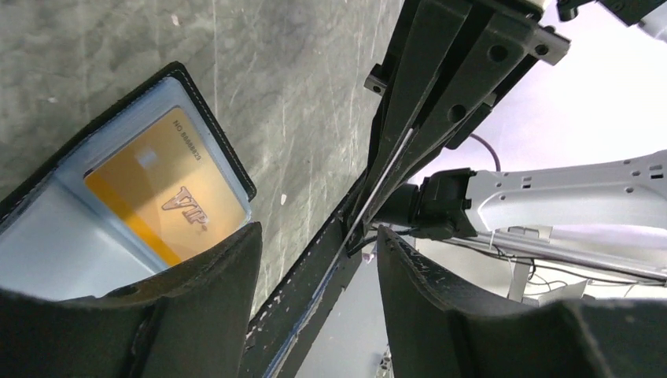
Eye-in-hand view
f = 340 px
- gripper lateral delta to the card holder near (138, 197): 0.084 m to the left
- measured depth of the card holder near (138, 197): 0.156 m
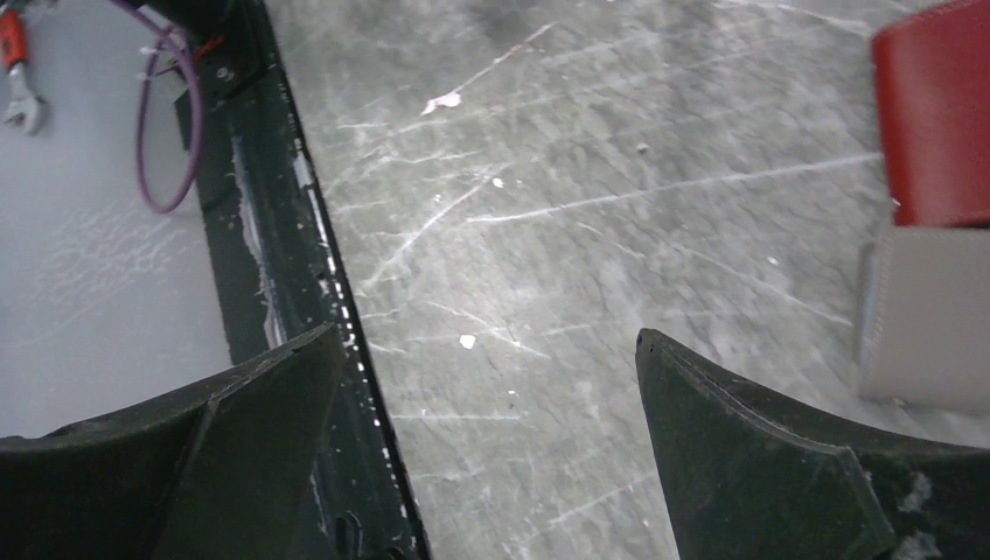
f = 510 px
- gripper lateral delta to the red wallet: 0.202 m to the right
- measured depth of the red wallet: 0.232 m
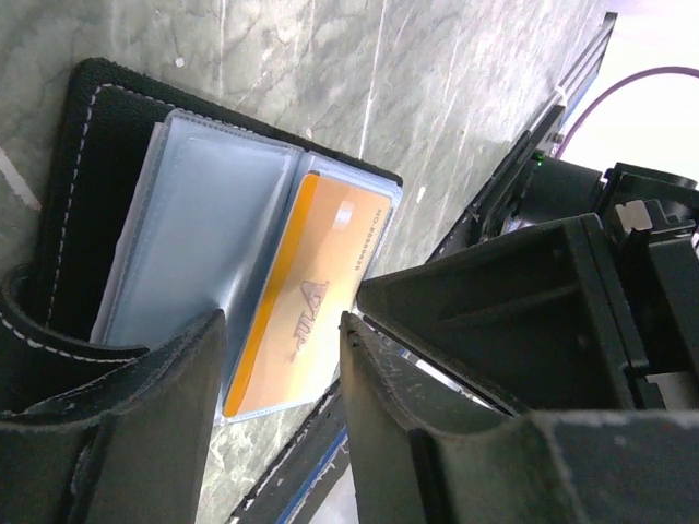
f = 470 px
- gripper lateral delta to the orange credit card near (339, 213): 0.020 m to the right
- measured depth of the orange credit card: 0.158 m
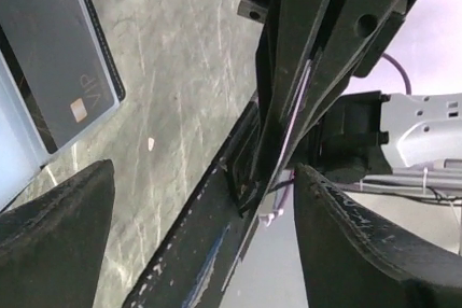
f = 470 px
- gripper lateral delta to the dark credit card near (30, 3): 0.084 m to the left
- measured depth of the dark credit card: 0.216 m
